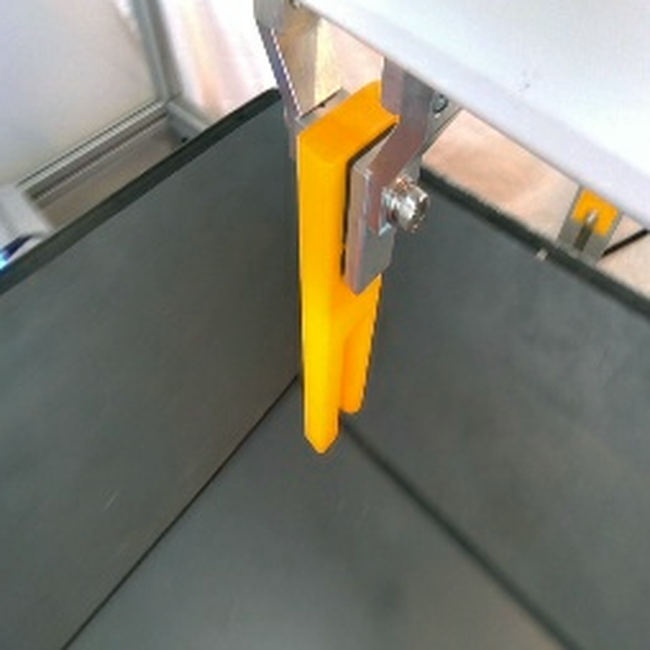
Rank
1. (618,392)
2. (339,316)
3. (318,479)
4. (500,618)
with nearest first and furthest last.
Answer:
(339,316), (618,392), (500,618), (318,479)

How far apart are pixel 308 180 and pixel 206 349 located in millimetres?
303

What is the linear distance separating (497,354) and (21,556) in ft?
1.384

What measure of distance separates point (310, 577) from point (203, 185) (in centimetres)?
30.4

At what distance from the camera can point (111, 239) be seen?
1.172 feet

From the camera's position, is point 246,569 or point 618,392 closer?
point 618,392

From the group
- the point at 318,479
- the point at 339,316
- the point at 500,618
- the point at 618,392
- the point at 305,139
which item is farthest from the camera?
the point at 318,479

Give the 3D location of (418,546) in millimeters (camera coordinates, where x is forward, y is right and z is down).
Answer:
(378, 88, 157)

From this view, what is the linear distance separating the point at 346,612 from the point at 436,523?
0.107 meters

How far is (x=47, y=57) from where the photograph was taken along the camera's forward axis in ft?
2.262

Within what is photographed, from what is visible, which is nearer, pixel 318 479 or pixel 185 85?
pixel 318 479

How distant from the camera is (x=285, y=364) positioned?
0.454 metres

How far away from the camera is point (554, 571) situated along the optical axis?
337 millimetres

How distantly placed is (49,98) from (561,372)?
0.863 m

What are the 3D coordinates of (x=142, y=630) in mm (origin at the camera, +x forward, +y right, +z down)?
(344, -160, 201)

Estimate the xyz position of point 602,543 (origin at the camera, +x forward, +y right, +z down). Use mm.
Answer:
(322, 222, 132)

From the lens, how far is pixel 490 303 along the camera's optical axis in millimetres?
368

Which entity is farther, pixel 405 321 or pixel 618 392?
pixel 405 321

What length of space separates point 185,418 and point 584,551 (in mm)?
362

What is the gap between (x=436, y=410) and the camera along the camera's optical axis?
15.25 inches

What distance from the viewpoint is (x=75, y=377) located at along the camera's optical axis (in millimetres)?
340

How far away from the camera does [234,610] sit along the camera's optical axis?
1.153 ft

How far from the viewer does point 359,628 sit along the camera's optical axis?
34.5 cm
